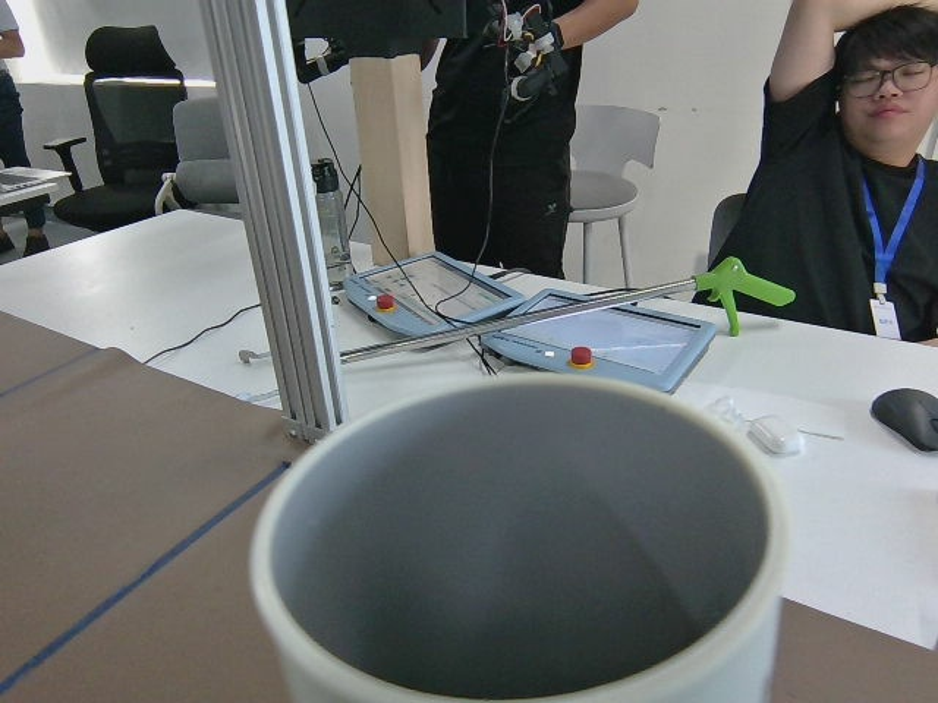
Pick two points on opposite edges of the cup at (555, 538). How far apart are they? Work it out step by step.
Real size ≈ 10.2 cm
Opposite edges: (254, 538), (786, 538)
Size in pixels = 786 − 254 = 532 px
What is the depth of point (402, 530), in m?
0.170
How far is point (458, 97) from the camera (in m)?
1.597
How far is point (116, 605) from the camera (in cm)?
50.9
